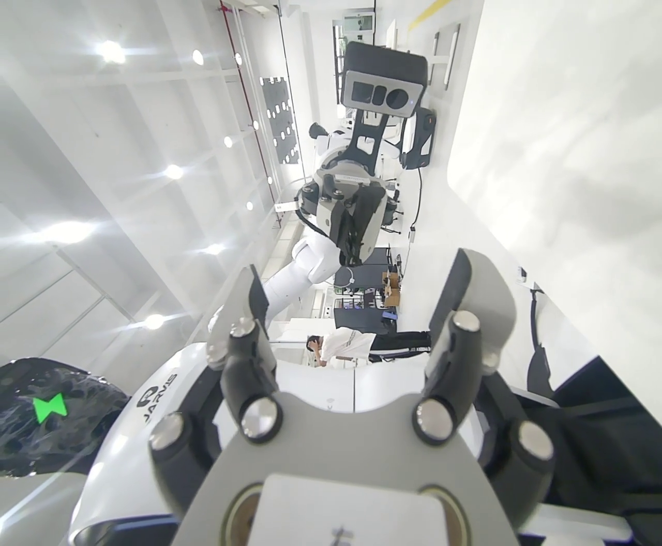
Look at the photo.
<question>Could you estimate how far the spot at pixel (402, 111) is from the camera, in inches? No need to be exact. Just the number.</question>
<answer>8</answer>
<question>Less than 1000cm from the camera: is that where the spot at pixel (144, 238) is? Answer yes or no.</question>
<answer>yes</answer>
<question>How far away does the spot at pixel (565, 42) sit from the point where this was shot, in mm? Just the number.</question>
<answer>274</answer>
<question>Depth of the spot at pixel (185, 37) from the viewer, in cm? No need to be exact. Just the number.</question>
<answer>482</answer>
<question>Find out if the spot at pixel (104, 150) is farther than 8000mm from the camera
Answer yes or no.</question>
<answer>no</answer>
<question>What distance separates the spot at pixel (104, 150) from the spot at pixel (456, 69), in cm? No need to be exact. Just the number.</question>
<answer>523</answer>
